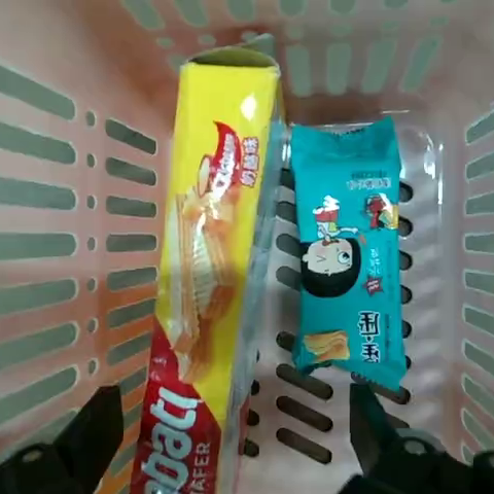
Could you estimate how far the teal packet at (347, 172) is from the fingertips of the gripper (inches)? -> 4.2 inches
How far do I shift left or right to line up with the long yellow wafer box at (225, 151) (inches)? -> 0.1 inches to the left
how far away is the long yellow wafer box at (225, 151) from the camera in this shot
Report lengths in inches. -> 5.0 inches
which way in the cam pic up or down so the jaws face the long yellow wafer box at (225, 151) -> Up
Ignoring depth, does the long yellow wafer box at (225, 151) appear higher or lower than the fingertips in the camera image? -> Higher
